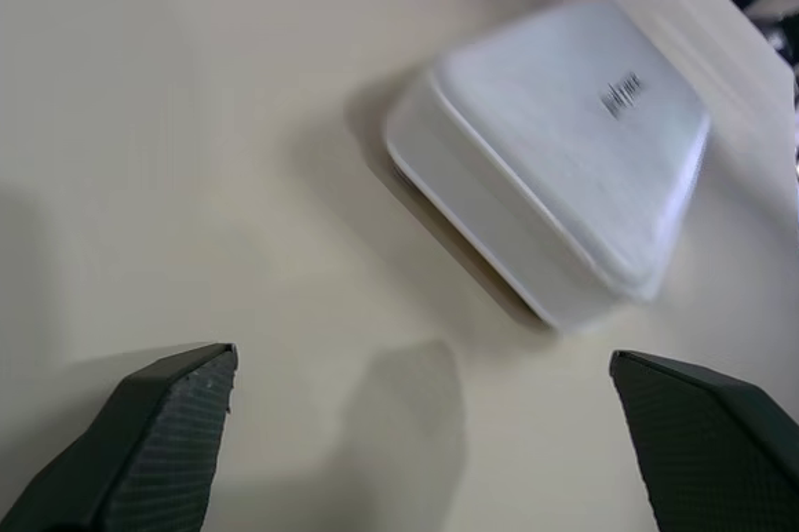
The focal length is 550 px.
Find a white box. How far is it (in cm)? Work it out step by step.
Location: (554, 134)
Edges: (469, 45), (669, 257)
Span in the image = sqrt((669 - 469)**2 + (257 - 45)**2) = 291 px
True span ~ 7.4 cm
Distance = focal length * true span / span in the image = 550 * 7.4 / 291 = 14.0 cm
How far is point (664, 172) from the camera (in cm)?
15.9
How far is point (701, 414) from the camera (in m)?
0.074
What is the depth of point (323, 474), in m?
0.100
